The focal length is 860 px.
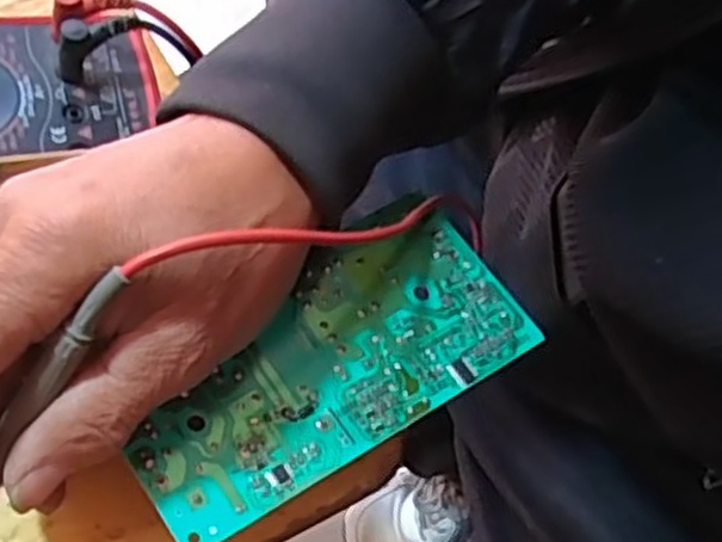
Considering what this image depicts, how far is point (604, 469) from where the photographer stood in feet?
1.487

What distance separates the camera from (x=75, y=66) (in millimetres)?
324

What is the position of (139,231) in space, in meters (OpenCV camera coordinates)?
(-0.058, -0.011, 0.218)

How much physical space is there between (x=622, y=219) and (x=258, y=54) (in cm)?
15.8

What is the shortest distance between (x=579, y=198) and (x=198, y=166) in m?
0.185

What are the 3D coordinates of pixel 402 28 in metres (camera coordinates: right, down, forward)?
(0.009, -0.072, 0.281)

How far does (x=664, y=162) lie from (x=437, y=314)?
10.1 centimetres

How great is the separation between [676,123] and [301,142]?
15.7 centimetres

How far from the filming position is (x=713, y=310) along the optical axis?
0.309m

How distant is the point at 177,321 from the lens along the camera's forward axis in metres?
0.228

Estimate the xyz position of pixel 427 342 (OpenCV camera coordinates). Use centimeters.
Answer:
(2.1, 2.5, 30.7)

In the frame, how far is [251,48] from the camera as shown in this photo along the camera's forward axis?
27.5 centimetres

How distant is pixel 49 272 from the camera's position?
0.208 m

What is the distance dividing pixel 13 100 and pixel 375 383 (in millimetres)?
170

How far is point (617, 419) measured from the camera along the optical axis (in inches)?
18.00

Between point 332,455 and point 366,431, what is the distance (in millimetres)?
15

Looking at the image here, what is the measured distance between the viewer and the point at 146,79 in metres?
0.342

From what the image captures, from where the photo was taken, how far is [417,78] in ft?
0.943
